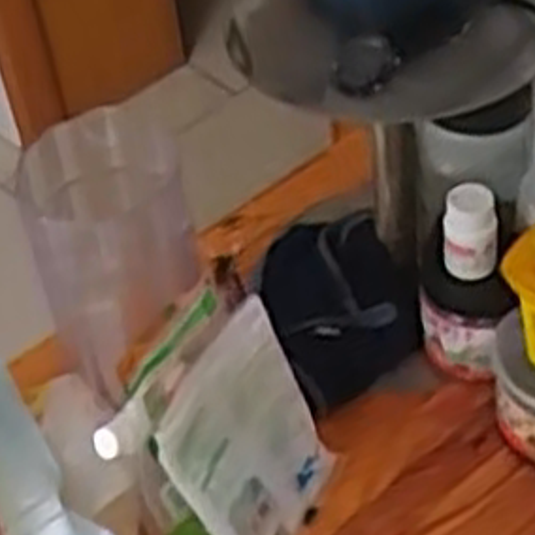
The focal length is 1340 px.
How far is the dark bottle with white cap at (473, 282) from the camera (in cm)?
96.4
